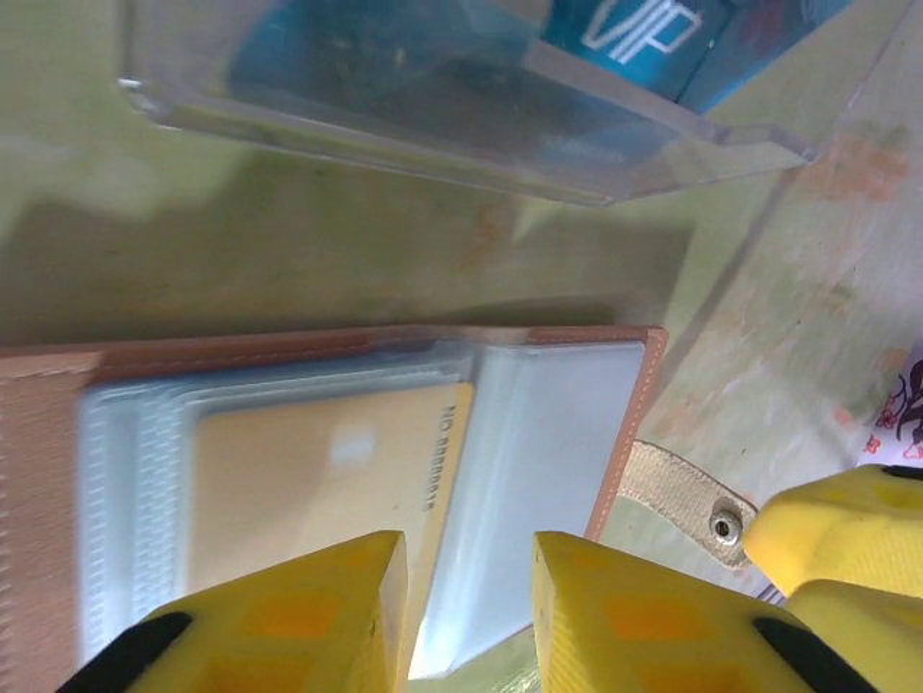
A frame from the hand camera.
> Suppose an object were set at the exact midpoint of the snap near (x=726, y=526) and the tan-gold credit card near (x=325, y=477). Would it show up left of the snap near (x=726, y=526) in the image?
Yes
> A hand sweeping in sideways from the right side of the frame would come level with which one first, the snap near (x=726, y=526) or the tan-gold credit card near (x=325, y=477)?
The snap
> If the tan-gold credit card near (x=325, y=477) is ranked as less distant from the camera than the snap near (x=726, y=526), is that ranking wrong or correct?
Correct
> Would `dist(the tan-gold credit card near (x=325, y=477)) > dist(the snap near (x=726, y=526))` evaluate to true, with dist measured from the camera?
No
